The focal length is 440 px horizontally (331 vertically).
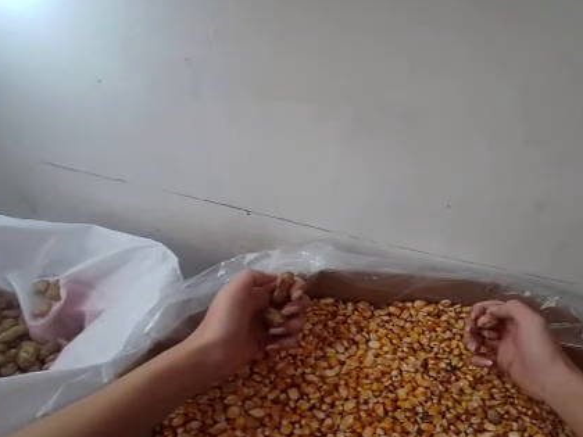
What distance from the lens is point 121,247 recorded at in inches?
21.22

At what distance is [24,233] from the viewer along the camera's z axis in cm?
51.3

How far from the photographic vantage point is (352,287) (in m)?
0.41

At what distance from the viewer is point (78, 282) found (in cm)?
53.7

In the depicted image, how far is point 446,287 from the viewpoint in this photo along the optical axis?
16.38 inches

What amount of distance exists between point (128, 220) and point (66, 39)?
9.97 inches

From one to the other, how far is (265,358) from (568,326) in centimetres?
28.1

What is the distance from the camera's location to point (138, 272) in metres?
0.52

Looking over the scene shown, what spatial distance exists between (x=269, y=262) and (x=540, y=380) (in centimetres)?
25.7

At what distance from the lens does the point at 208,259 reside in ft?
1.85

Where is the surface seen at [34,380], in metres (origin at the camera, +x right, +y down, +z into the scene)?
(-0.157, 0.135, 0.285)

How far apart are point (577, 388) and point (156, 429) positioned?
0.30 meters

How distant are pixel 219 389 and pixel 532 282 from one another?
0.31 m

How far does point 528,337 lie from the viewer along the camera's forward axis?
0.30m

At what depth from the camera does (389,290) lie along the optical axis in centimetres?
41.1

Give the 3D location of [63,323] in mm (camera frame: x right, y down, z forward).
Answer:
(-266, 168, 549)

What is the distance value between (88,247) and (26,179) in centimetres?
14.3

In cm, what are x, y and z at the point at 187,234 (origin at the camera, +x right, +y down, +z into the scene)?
(-12.4, 2.9, 56.0)
